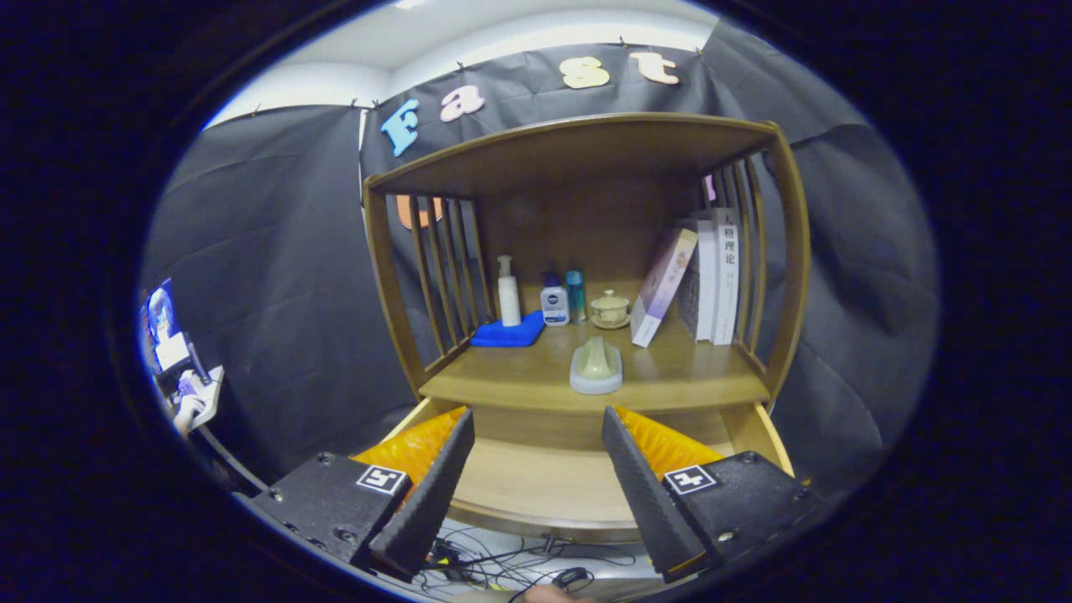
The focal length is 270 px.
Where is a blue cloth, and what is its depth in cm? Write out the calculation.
Location: (497, 336)
Opposite edges: (471, 343), (544, 325)
Size in the image = √((544 - 471)² + (343 - 325)²) = 75 px
Real size ≈ 16.5 cm
Distance = focal length × real size / size in the image = 270 × 16.5 / 75 = 59.4 cm
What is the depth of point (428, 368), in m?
0.428
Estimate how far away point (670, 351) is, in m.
0.425
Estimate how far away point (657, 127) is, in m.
0.227
